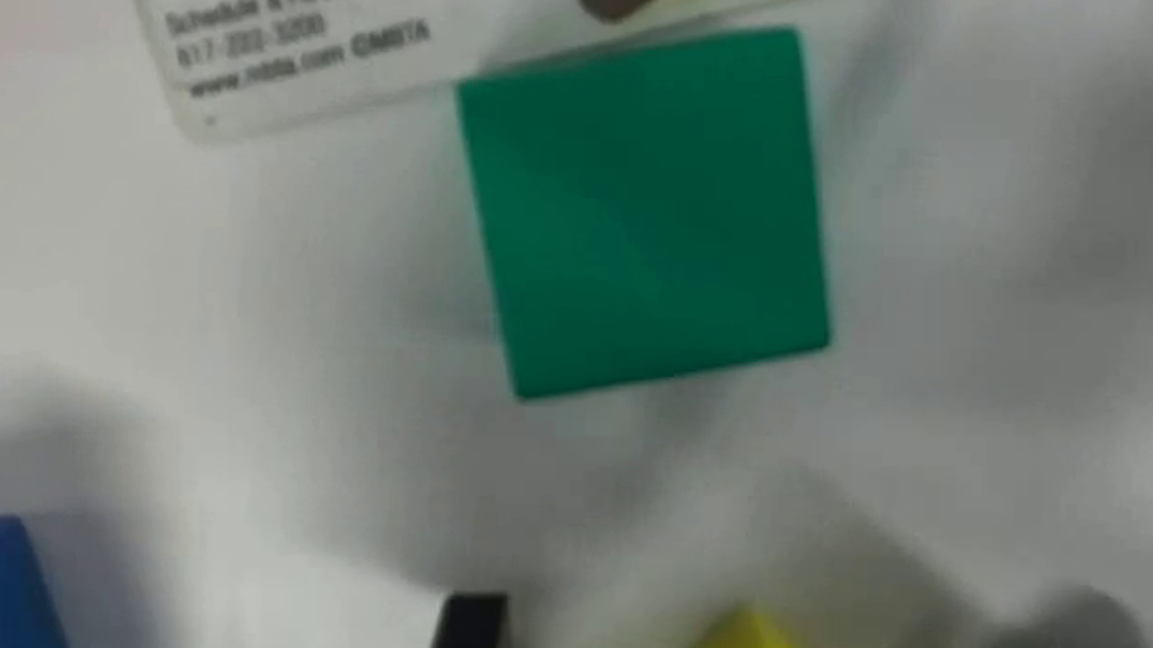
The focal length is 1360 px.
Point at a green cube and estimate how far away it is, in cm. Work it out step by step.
Position in the image: (635, 147)
Opposite edges: (484, 240), (816, 186)
Apparent size = sqrt((816 - 484)^2 + (240 - 186)^2) = 336 px
Actual size: about 2.9 cm
Depth = focal length * actual size / apparent size = 1360 * 2.9 / 336 = 11.7 cm
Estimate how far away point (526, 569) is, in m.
0.159
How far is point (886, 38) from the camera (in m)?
0.142
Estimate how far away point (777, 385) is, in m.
0.154
